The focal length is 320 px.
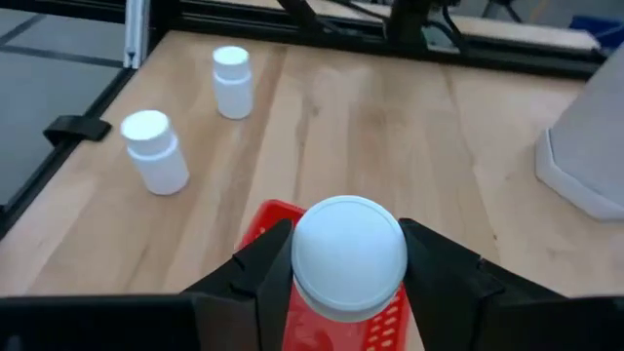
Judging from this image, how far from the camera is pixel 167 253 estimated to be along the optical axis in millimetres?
257

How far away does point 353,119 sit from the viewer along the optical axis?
1.249 feet

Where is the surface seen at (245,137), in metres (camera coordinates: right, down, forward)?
(-0.075, -0.043, 0.347)

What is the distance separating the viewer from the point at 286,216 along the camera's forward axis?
0.749 ft

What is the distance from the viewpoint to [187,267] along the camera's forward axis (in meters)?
0.251

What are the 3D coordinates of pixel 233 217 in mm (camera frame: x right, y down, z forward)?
(-71, 37, 283)

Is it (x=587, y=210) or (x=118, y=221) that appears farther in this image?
(x=587, y=210)

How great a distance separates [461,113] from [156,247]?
38.2 cm

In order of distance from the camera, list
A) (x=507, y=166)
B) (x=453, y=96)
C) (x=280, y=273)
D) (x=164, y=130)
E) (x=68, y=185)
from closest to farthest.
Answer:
(x=280, y=273) < (x=164, y=130) < (x=68, y=185) < (x=507, y=166) < (x=453, y=96)

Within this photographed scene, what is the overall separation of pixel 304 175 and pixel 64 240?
0.214 m

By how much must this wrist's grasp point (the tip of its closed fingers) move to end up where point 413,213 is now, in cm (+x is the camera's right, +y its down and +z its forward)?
(8.7, 1.6, 19.2)

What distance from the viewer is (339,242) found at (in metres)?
0.102

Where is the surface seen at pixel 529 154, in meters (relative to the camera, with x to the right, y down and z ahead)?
(0.256, -0.027, 0.366)

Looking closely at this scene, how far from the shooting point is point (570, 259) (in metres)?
0.283

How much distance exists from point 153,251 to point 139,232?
2.3 centimetres

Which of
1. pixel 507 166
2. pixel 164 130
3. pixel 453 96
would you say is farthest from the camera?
pixel 453 96

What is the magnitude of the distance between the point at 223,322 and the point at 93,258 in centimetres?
26.6

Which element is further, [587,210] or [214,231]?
[587,210]

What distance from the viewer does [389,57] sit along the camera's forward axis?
1.580 ft

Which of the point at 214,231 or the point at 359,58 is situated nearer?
the point at 214,231

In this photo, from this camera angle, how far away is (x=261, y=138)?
1.142ft

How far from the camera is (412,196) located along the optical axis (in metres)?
0.314

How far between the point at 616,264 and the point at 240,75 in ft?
1.320

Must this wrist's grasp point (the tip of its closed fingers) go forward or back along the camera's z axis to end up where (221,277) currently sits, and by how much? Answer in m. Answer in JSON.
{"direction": "back", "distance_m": 0.045}

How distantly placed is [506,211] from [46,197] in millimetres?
436

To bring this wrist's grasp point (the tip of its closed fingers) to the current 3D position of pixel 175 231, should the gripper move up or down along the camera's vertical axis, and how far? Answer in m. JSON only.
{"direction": "down", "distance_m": 0.028}

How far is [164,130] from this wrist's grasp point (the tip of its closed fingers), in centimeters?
19.8
